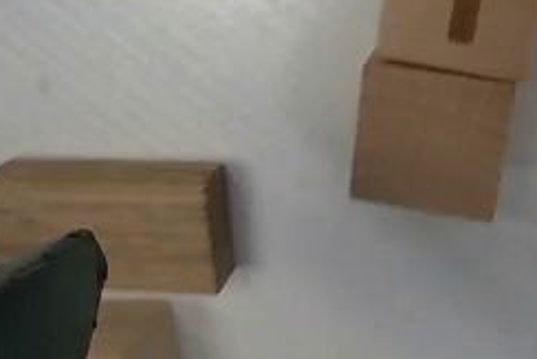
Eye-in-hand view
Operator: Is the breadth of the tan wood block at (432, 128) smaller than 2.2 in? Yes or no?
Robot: Yes.
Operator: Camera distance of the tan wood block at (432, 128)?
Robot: Somewhere near 6.7 in.
